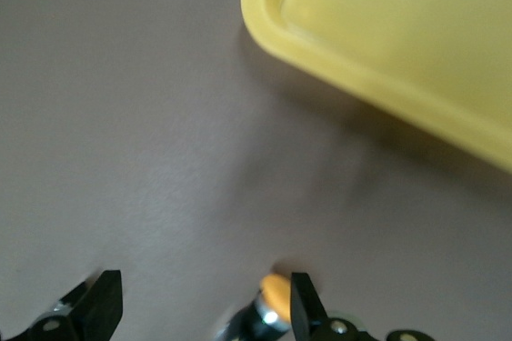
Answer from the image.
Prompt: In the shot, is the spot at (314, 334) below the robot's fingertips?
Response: yes

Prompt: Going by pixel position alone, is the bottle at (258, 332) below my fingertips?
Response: yes

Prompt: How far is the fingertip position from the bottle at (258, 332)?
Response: 8.4 cm

